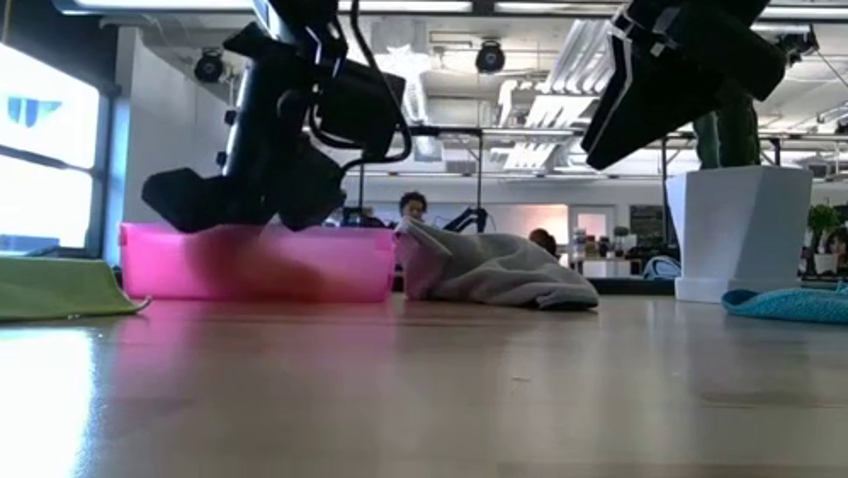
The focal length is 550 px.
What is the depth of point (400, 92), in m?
0.482
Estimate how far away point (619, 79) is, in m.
0.356
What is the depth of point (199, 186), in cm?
44.9
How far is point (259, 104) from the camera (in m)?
0.451
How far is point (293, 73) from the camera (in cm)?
44.7
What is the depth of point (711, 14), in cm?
23.2
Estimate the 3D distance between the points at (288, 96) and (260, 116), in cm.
2.9
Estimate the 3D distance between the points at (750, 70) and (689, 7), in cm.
3.8
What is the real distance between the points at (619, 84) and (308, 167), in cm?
27.4
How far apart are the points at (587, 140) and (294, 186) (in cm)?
24.4
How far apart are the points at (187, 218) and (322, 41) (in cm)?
17.4
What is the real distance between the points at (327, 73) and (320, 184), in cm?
9.5
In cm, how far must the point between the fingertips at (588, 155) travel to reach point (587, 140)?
1.8
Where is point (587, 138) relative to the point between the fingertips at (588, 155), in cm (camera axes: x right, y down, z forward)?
0.2, -1.3, 1.3
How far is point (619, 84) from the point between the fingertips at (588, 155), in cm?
5.0
